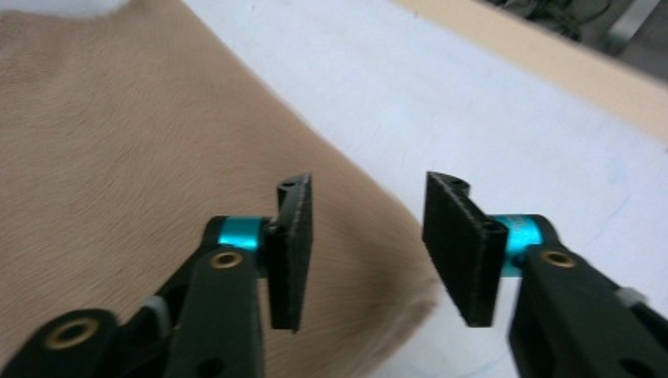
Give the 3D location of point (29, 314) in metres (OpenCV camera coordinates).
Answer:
(-0.156, 0.064, 0.175)

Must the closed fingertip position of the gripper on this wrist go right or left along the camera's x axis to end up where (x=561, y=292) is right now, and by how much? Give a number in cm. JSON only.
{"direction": "right", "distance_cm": 3.1}

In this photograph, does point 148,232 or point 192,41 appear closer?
point 148,232

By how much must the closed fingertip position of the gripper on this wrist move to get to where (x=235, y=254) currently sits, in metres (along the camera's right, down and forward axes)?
(-0.029, 0.007, -0.042)

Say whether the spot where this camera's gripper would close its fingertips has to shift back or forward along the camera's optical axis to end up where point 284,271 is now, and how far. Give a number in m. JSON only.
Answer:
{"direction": "back", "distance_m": 0.035}

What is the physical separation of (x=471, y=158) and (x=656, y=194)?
0.319 ft

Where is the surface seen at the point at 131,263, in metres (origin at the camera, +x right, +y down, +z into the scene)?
(-0.110, 0.041, 0.185)

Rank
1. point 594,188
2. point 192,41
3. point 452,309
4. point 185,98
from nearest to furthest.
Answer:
point 452,309
point 594,188
point 185,98
point 192,41

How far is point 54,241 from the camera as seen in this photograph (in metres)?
0.196

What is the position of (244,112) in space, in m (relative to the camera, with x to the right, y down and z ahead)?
(-0.061, -0.053, 0.238)

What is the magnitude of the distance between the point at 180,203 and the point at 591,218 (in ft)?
0.755

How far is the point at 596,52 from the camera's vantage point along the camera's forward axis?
1080mm

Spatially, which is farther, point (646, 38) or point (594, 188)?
point (646, 38)

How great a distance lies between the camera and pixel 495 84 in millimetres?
239

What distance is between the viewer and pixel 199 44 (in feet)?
0.941

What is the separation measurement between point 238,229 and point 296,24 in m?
0.262

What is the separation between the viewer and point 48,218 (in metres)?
0.206

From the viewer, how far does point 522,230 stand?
0.076 meters

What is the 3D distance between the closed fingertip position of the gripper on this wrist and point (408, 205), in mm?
86

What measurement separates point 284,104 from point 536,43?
19.8 cm

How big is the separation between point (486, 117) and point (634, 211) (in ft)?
0.310

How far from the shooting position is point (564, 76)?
9.42 inches

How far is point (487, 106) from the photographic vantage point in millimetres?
228

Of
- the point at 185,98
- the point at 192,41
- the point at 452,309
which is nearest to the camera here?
the point at 452,309

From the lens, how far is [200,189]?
20.7cm

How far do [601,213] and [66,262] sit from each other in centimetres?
29.3
